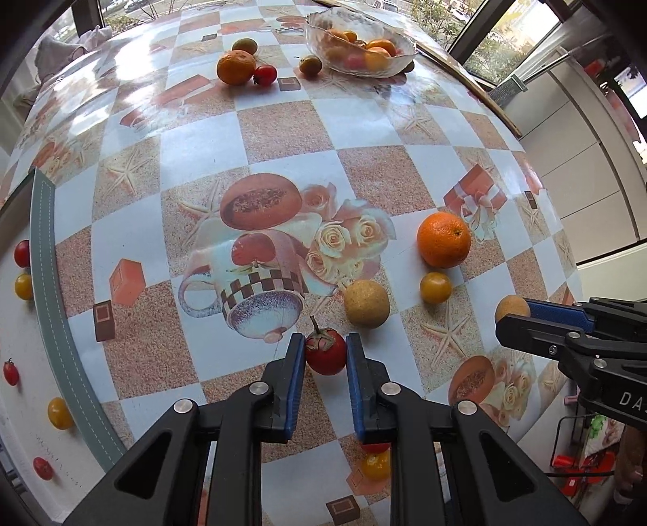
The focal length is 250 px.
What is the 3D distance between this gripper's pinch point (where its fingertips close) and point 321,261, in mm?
50

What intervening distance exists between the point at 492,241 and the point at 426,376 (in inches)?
5.43

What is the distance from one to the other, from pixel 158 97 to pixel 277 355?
25.6 centimetres

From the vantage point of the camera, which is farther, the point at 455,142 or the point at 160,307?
the point at 455,142

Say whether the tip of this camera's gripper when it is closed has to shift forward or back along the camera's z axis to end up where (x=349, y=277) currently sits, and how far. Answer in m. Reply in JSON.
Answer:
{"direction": "forward", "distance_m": 0.025}

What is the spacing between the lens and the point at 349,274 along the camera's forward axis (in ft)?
0.511

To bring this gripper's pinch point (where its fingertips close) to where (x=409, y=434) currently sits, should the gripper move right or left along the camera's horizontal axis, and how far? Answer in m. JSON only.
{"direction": "right", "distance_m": 0.024}

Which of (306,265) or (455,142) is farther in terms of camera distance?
(455,142)

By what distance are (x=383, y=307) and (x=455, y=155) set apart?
18.6 cm

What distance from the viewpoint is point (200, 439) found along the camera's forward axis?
0.203ft

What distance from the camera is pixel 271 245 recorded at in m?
0.149

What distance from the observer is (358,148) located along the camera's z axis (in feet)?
0.587

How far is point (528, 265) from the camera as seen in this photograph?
20.0 centimetres

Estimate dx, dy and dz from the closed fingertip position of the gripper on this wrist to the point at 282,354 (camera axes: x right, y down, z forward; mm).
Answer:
(-25, 10, 7)

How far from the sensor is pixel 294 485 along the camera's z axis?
11.8 centimetres

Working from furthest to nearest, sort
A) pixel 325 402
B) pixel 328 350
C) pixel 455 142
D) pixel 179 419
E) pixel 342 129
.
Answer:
pixel 455 142 → pixel 342 129 → pixel 325 402 → pixel 328 350 → pixel 179 419

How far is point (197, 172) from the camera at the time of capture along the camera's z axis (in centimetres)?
14.8

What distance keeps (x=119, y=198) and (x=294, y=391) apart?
0.179 m

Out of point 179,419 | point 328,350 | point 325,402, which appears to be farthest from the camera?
point 325,402

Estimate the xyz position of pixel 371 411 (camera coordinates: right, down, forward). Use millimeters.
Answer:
(15, 45, 73)

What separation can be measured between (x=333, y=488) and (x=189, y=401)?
12.3 centimetres

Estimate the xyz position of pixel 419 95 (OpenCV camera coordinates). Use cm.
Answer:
(11.0, -21.1, 22.0)

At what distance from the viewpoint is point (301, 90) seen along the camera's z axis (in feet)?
0.600

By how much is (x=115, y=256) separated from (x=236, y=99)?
161mm

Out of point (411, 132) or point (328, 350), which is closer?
point (328, 350)

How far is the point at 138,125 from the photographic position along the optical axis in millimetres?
143

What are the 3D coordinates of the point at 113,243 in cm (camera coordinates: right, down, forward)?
(-14.7, -2.3, 12.5)
